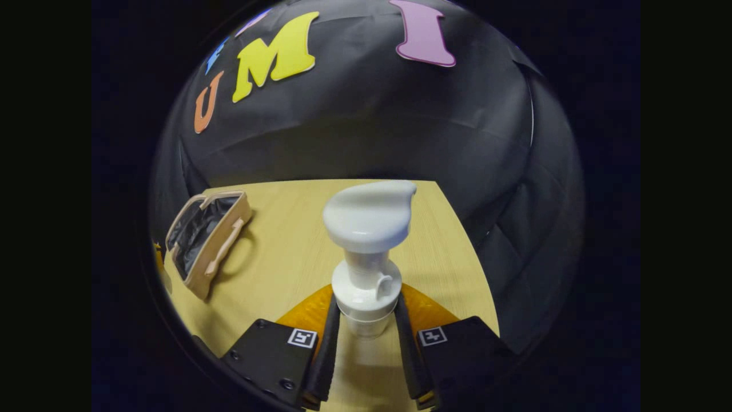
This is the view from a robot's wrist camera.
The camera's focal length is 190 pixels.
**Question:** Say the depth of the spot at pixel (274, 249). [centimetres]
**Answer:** Around 31.5 centimetres.

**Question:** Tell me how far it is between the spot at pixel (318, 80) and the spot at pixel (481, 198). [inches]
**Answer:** The distance is about 25.6 inches.

